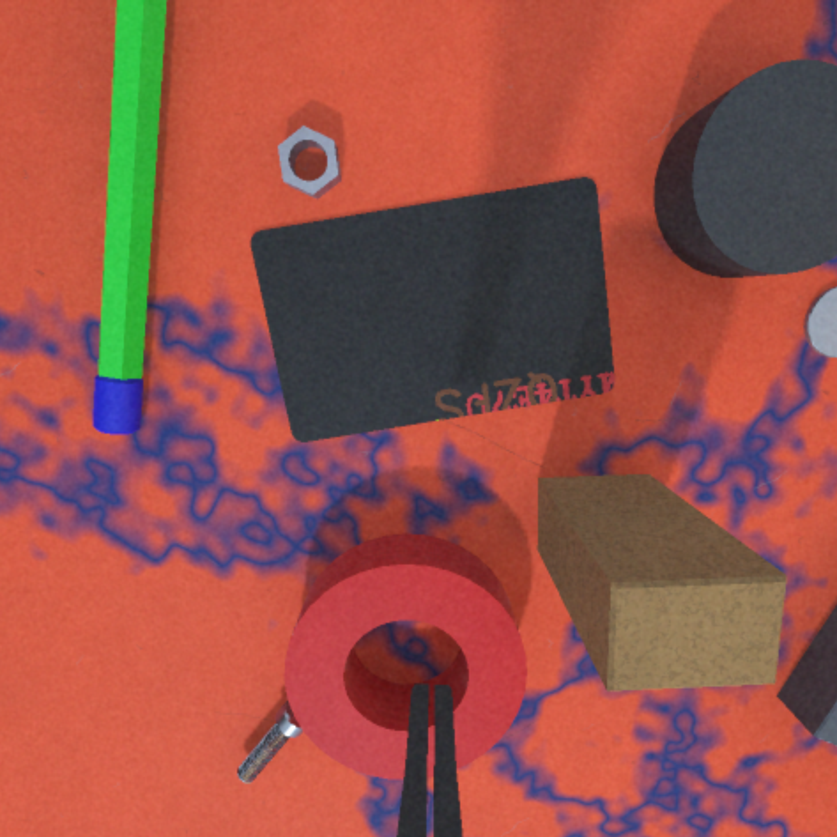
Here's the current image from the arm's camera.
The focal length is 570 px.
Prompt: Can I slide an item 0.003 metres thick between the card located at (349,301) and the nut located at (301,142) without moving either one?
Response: yes

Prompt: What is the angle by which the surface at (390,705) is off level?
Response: 90 degrees

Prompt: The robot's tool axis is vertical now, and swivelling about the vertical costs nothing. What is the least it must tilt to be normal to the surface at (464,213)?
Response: 0 degrees

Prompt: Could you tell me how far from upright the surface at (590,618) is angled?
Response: 0 degrees

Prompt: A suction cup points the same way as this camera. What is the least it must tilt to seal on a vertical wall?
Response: 79 degrees

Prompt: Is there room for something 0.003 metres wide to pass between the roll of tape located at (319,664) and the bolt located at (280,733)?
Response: yes

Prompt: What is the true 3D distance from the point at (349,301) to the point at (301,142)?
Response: 0.037 metres

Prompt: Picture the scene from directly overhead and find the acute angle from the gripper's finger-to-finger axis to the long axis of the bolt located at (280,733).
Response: 52 degrees

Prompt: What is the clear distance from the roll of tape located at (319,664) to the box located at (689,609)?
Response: 0.014 metres

